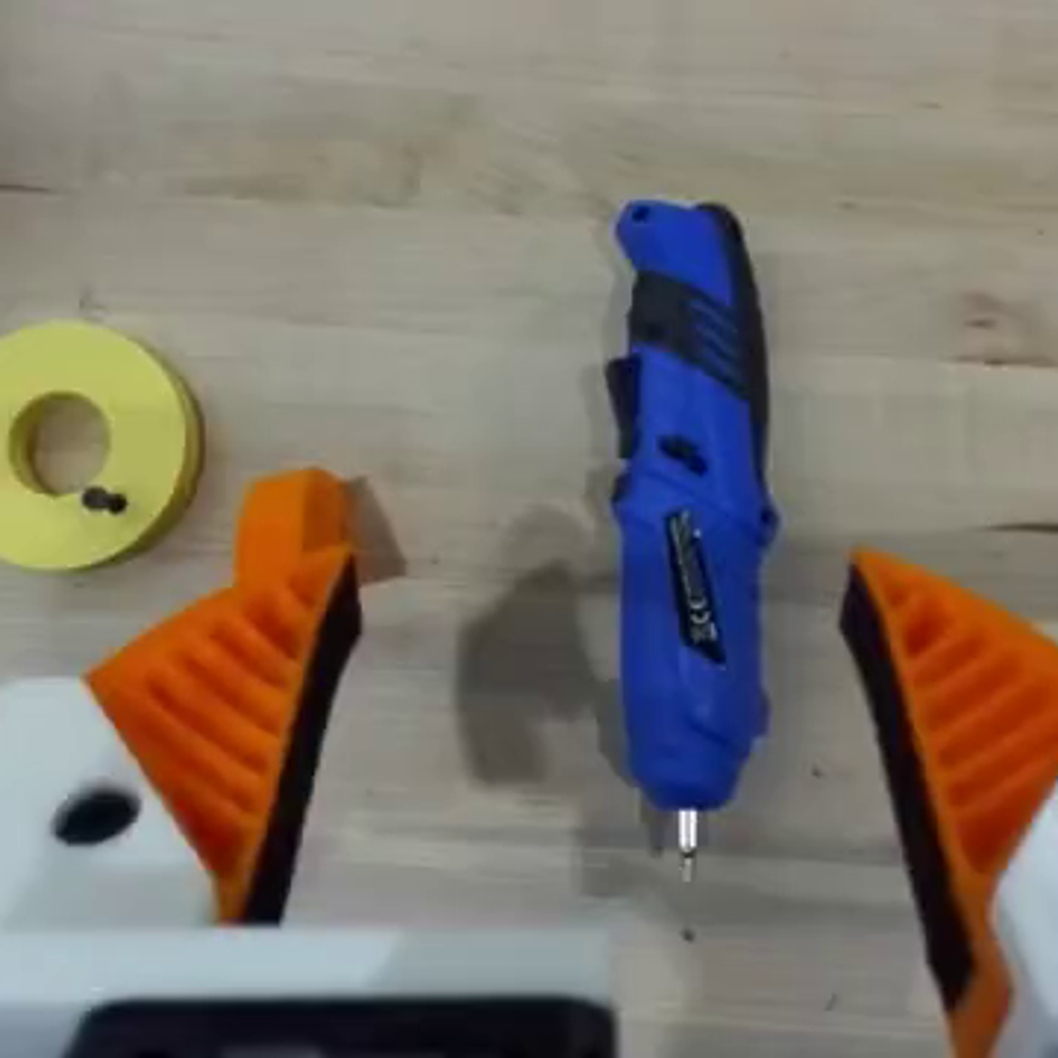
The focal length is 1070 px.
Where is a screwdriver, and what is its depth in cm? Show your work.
Position in the image: (686, 512)
Opposite edges: (687, 202), (701, 808)
Size in the image = √((701 − 687)² + (808 − 202)²) = 606 px
Actual size ≈ 20.2 cm
Distance = focal length × actual size ÷ size in the image = 1070 × 20.2 ÷ 606 = 35.7 cm
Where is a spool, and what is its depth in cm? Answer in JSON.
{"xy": [72, 442], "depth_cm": 39.3}
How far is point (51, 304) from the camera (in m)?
0.400
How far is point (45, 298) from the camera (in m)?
0.401
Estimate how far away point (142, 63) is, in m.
0.409
